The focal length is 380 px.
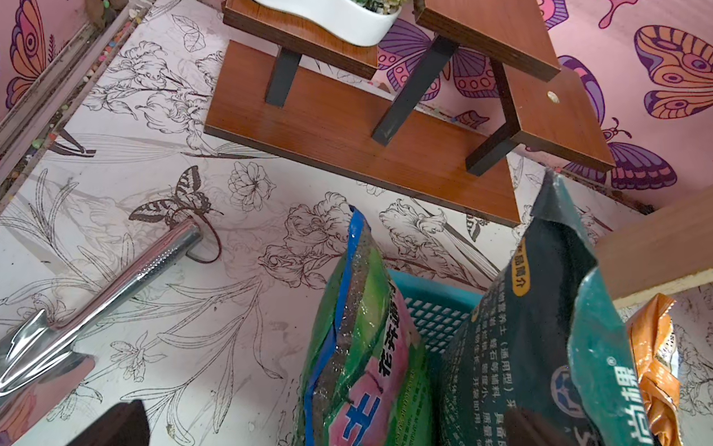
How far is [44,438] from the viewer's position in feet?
0.872

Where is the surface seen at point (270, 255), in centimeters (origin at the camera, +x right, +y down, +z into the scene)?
(-9.4, 3.2, 40.3)

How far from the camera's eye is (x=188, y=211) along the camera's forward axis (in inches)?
15.04

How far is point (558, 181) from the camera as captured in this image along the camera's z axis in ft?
0.611

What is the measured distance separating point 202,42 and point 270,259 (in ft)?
0.968

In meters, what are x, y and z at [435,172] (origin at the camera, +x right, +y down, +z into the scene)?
(0.110, -0.069, 0.554)

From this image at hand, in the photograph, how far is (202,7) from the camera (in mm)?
507

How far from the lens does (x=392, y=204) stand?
510 mm

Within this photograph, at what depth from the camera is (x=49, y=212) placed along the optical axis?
1.066ft

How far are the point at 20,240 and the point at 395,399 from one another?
333 mm

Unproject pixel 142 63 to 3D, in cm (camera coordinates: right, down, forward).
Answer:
(-25.6, -17.9, 42.9)

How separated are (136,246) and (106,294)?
53mm

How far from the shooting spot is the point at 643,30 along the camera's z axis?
0.549 metres

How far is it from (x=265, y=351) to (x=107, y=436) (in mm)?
294

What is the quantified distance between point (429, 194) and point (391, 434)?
0.343 meters

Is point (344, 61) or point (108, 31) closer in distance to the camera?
point (344, 61)

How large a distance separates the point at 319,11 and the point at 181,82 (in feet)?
0.710

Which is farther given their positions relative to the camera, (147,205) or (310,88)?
(310,88)

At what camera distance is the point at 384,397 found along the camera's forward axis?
0.734ft

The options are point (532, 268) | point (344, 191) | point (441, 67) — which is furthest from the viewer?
point (344, 191)

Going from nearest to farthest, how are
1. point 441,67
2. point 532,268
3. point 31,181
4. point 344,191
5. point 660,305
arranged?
point 532,268, point 660,305, point 31,181, point 441,67, point 344,191

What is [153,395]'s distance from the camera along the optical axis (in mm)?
306
